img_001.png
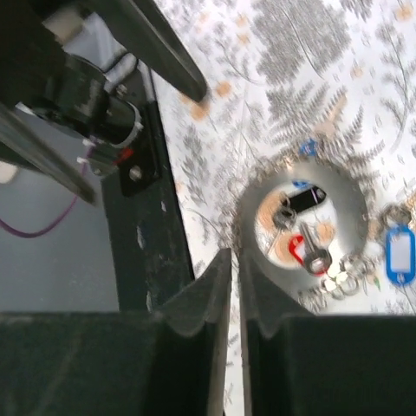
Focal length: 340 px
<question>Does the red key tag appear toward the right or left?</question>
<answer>right</answer>
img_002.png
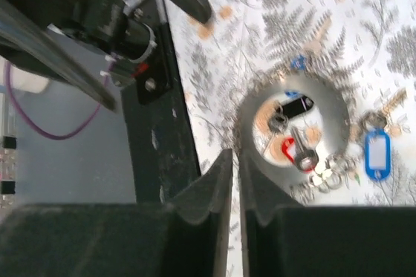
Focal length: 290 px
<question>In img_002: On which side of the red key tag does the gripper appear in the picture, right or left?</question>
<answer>left</answer>
